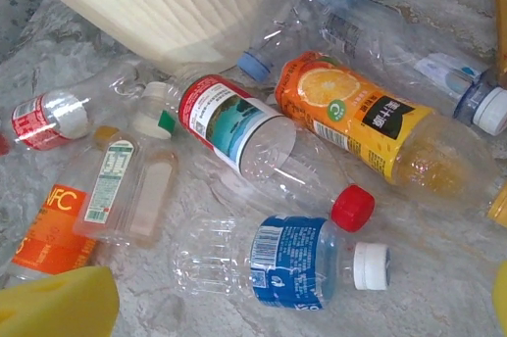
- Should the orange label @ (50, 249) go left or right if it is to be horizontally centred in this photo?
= right
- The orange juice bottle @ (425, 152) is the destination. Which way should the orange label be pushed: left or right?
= right
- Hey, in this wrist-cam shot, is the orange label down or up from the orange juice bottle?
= down
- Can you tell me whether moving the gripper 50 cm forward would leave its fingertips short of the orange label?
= No
